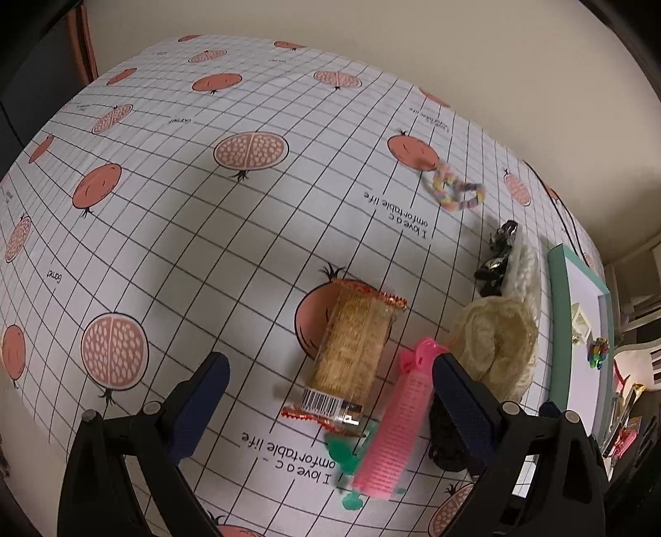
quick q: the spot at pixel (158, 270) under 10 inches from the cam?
yes
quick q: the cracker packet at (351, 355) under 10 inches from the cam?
yes
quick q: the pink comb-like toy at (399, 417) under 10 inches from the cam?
yes
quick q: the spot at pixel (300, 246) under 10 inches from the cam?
yes
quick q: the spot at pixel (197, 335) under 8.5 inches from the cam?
yes
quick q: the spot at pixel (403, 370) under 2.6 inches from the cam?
no
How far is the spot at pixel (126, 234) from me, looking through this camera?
6.4 inches
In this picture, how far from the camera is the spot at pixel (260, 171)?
8.1 inches
